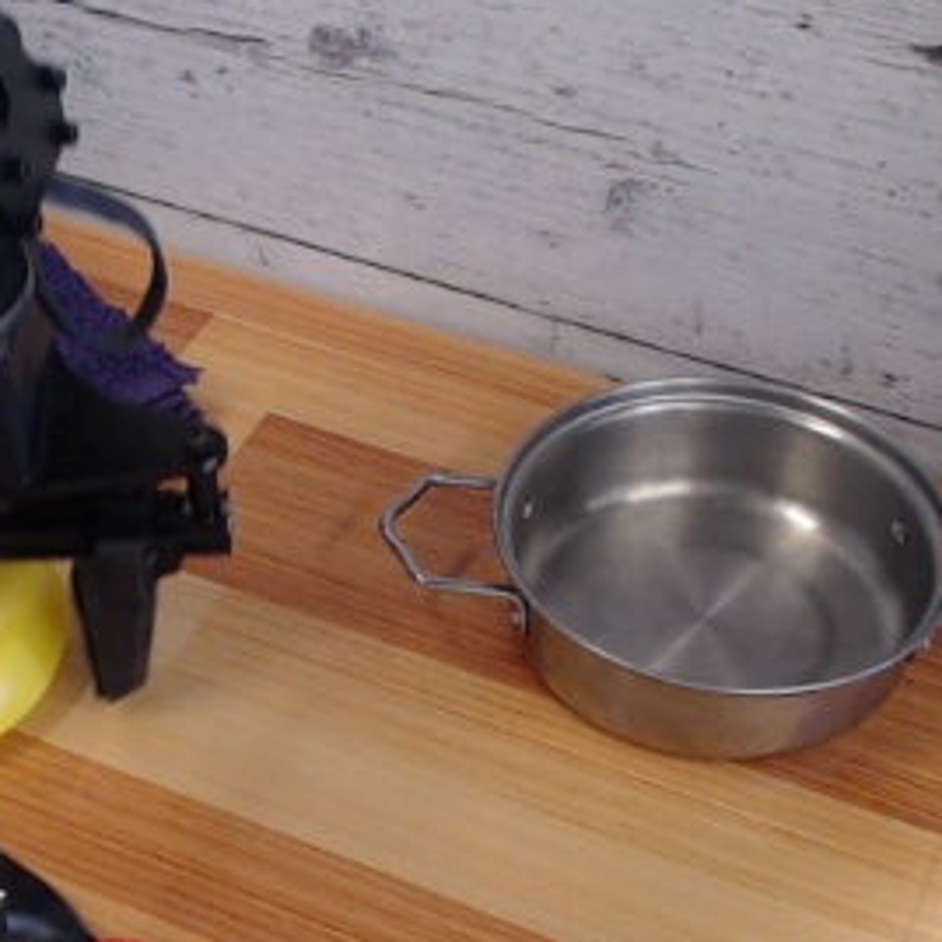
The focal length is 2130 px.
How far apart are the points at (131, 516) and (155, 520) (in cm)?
0.6
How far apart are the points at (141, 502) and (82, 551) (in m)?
0.016
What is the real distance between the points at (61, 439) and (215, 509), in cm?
3.4
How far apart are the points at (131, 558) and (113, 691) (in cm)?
4.7
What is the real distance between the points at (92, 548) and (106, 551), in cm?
0.3
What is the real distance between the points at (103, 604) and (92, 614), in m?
0.004
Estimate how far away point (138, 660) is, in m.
0.452
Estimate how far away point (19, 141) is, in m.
0.369
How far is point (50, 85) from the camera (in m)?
0.384
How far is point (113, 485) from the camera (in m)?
0.417
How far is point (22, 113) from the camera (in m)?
0.370
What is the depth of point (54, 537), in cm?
43.6
